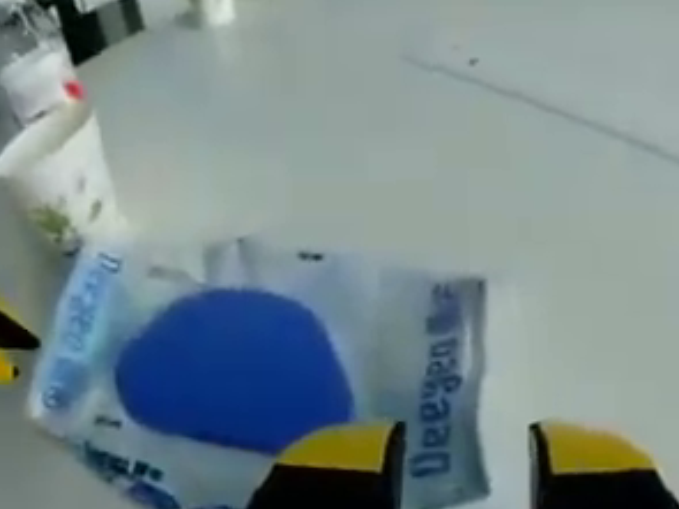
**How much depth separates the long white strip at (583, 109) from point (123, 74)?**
22.1 cm.

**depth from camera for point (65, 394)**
20.5 cm.

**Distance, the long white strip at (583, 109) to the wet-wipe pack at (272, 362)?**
27.0 cm.

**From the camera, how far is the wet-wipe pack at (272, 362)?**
19.8 cm.

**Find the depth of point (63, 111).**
26.7 cm.

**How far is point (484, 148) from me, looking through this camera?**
29.0 cm.

